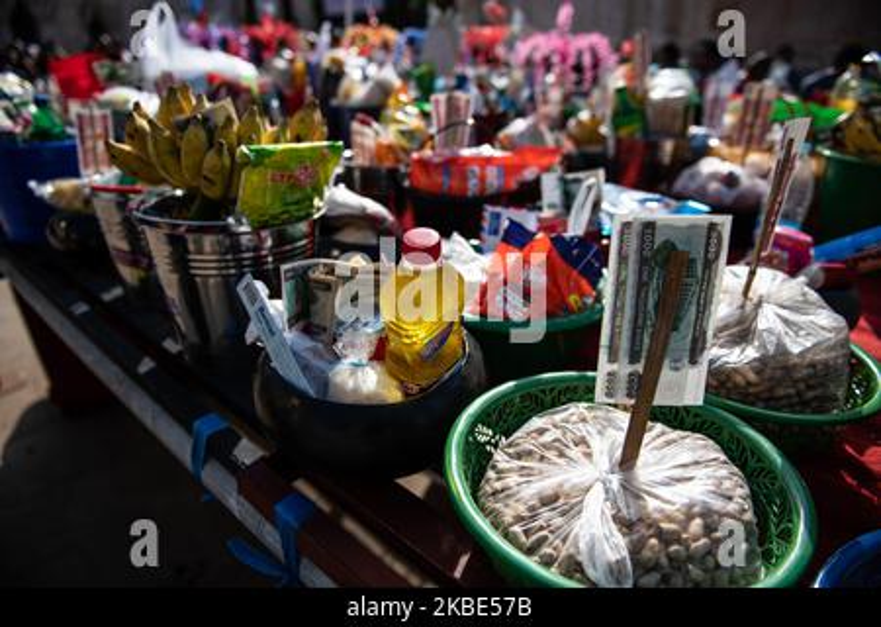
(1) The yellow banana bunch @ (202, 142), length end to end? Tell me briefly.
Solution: Somewhere around 9.8in.
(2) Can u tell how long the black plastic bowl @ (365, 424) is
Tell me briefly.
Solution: close to 8.0in
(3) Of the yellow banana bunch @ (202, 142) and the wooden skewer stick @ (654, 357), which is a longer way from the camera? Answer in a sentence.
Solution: My answer is the yellow banana bunch.
